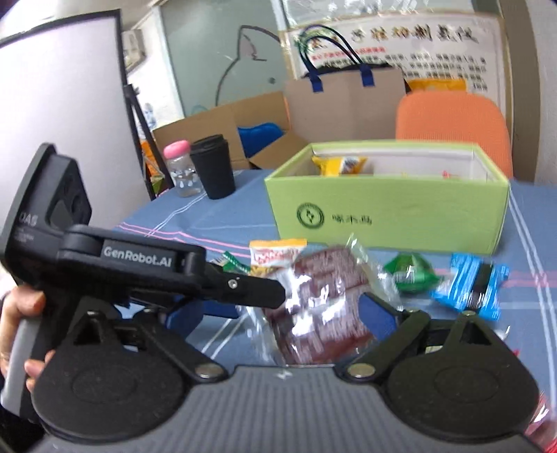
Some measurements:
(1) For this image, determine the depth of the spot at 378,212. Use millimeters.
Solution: 274mm
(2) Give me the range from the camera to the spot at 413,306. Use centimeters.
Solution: 21.8cm
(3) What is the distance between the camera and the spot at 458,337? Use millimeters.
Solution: 66mm
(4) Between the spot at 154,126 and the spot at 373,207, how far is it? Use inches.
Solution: 82.6in
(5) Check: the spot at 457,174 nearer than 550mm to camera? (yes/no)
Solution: yes
